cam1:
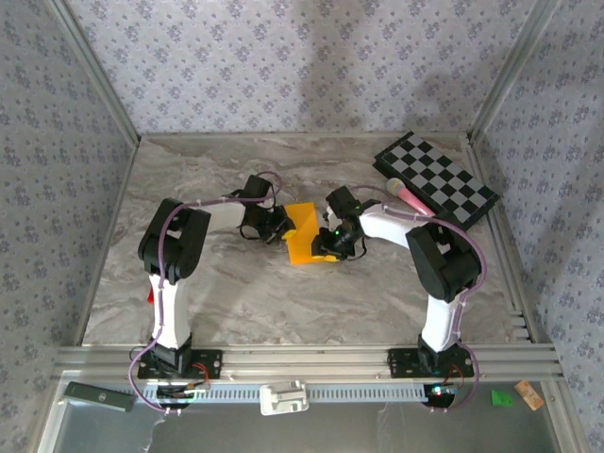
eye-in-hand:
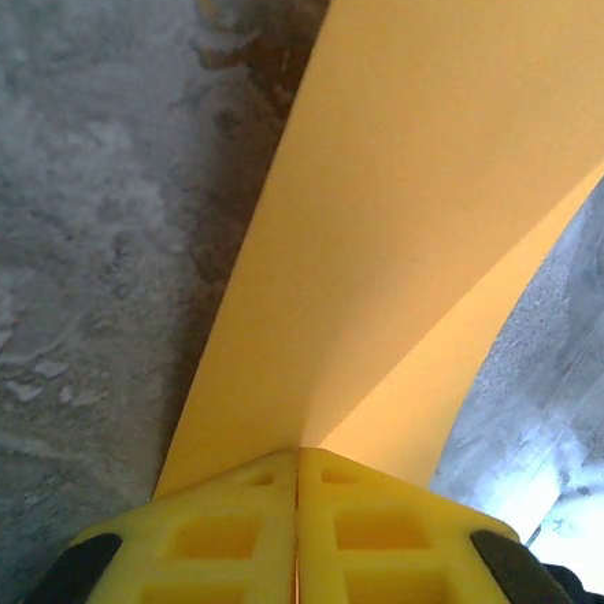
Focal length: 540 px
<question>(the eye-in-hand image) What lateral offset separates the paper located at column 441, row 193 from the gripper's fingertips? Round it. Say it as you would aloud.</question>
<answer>Two centimetres right.</answer>
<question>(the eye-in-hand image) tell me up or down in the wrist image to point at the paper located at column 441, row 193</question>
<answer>Up.</answer>
